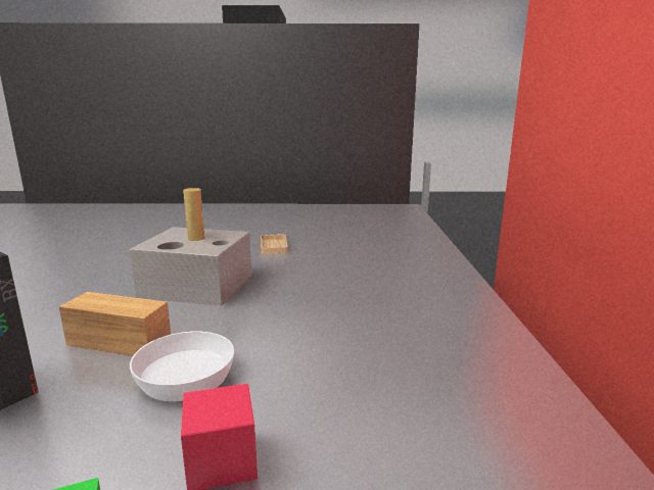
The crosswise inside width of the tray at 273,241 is 3.9 centimetres.
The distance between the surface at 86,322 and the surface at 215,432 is 23.7 centimetres.
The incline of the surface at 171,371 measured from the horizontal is 0 degrees.
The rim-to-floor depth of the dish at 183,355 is 1.7 centimetres.
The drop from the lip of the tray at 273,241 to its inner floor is 0.8 centimetres.
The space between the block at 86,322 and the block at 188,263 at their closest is 8.2 centimetres.
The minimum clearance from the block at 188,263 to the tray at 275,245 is 9.0 centimetres.
